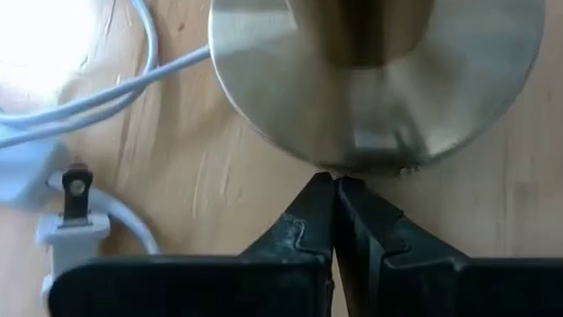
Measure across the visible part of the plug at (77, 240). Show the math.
Real span ≈ 2.0 cm
Edges: (39, 220), (98, 251)
Span in the image = √((98 − 39)² + (251 − 220)²) = 67 px
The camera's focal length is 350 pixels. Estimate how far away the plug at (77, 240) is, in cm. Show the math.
Depth = focal length × real span ÷ span in the image = 350 × 2.0 ÷ 67 = 10.4 cm
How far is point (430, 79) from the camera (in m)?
0.093
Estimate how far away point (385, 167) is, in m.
0.094
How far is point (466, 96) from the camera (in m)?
0.092
